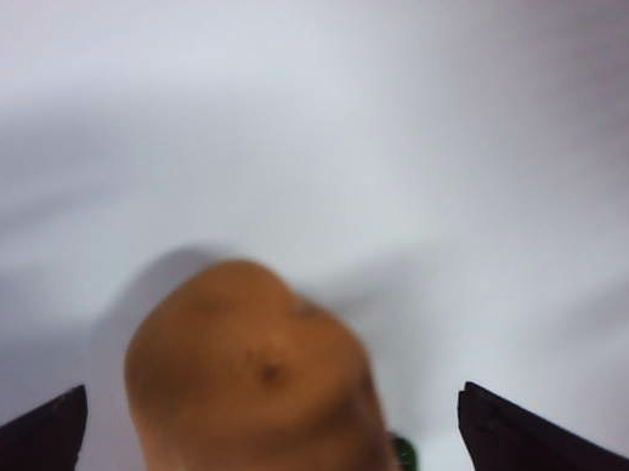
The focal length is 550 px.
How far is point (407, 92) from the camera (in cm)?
22.4
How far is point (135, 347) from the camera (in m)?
0.143
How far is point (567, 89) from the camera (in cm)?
24.2
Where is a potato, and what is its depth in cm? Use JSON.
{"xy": [260, 426], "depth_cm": 13.1}
